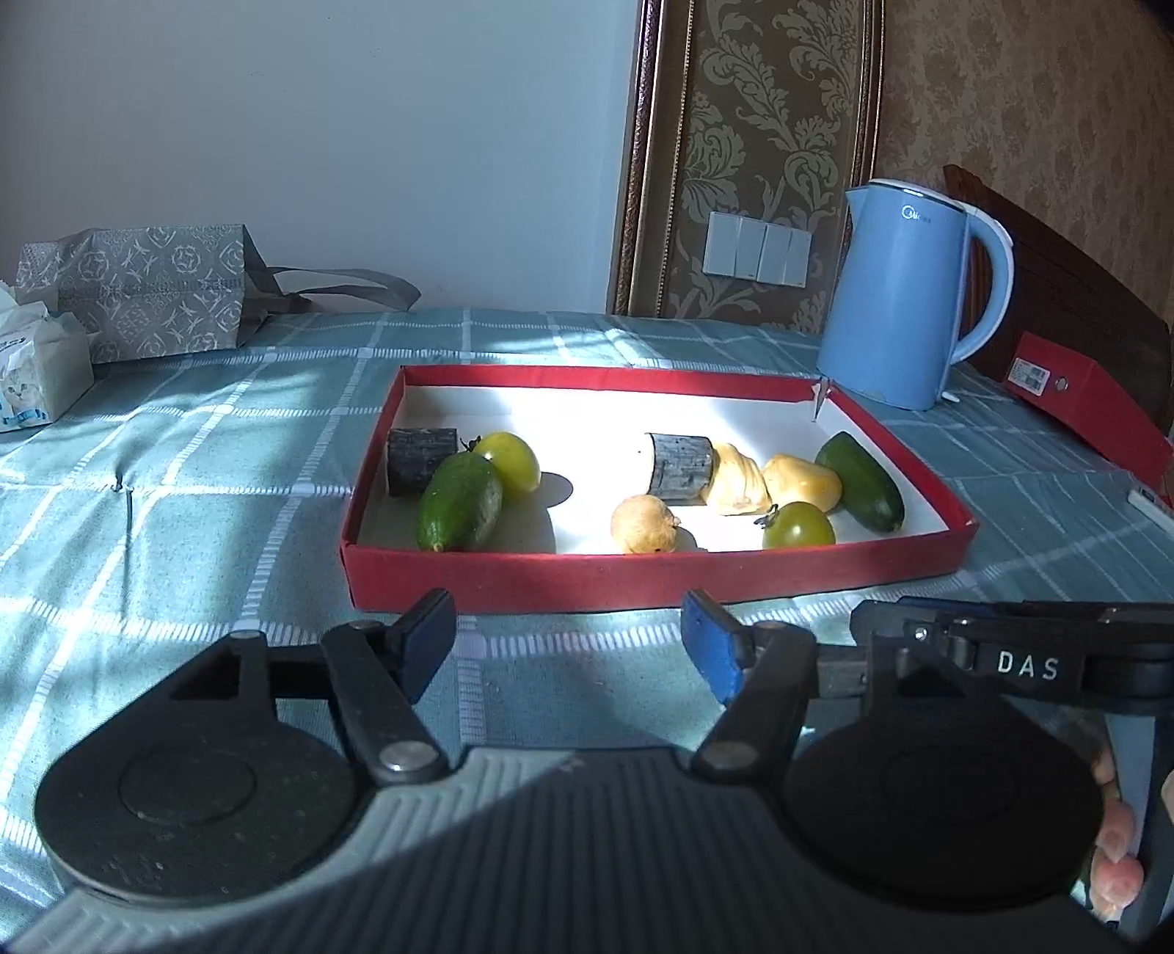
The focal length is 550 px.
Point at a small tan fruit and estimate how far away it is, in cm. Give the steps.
Location: (646, 524)
Opposite edges: (610, 524), (679, 524)
Apparent span = 679 - 610 = 69 px
Actual span ≈ 3.0 cm
Distance from the camera = focal length * actual span / apparent span = 550 * 3.0 / 69 = 23.9 cm
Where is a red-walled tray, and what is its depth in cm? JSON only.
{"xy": [646, 577], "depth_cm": 20.2}
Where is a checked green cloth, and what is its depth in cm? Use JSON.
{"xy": [183, 456], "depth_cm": 27.3}
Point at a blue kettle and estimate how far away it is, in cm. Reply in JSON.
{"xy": [907, 293], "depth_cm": 45.5}
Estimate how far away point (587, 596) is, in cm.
20.5
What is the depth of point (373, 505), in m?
0.239
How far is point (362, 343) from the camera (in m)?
0.466
